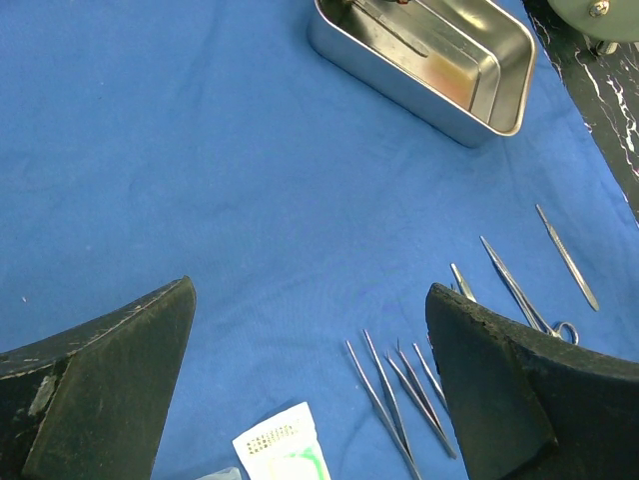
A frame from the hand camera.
Input: depth of the surface at (260, 93) relative to the surface at (91, 266), how much more
Tell me briefly.
Output: My estimate is 7.7 cm.
Input: What's the camera's distance to the surface at (148, 83)? Tell me briefly.
Output: 31.2 cm.
Input: What's the range from the camera to the surface at (267, 448)? Tell me briefly.
Output: 27.9 cm.
Input: Tell me the distance from the viewpoint to the surface at (191, 292). Tell me briefly.
Output: Roughly 15.0 cm.
Input: At what distance from the camera does the surface at (68, 421) appear? Tell me briefly.
Output: It's 7.4 cm away.
